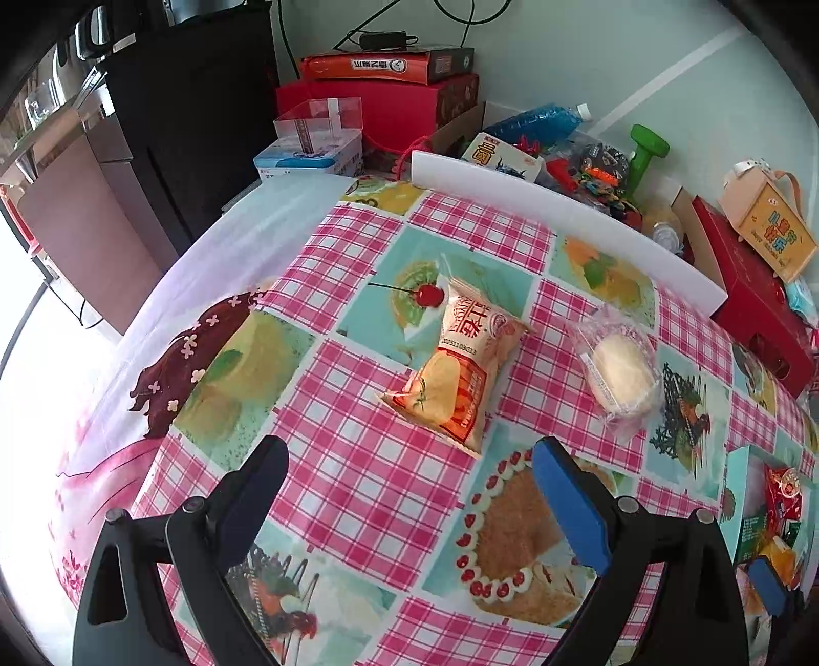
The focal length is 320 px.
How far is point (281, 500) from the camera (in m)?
0.165
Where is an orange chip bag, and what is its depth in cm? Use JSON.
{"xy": [445, 396], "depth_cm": 16.4}
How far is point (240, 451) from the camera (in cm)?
17.8
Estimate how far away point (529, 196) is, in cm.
27.4
